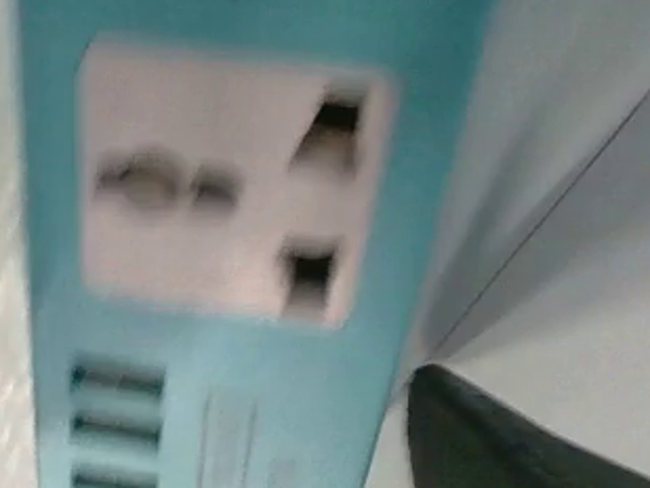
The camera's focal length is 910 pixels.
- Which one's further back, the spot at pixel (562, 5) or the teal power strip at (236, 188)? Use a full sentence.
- Of the spot at pixel (562, 5) and the teal power strip at (236, 188), the camera is farther from the spot at pixel (562, 5).
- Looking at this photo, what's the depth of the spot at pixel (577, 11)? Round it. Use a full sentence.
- In this image, the depth of the spot at pixel (577, 11) is roughly 12 centimeters.
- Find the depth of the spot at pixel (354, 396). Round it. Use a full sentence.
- In this image, the depth of the spot at pixel (354, 396) is roughly 12 centimeters.
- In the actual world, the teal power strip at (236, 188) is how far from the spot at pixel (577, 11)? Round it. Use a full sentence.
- A string stretched from the teal power strip at (236, 188) to the spot at pixel (577, 11) would measure 5 centimeters.
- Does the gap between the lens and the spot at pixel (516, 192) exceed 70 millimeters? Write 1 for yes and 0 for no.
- 1
